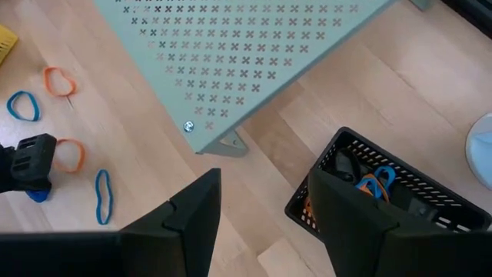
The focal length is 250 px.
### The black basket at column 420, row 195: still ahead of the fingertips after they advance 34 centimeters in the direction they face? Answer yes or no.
No.

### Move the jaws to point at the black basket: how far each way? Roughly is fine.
Right 19 centimeters, down 10 centimeters.

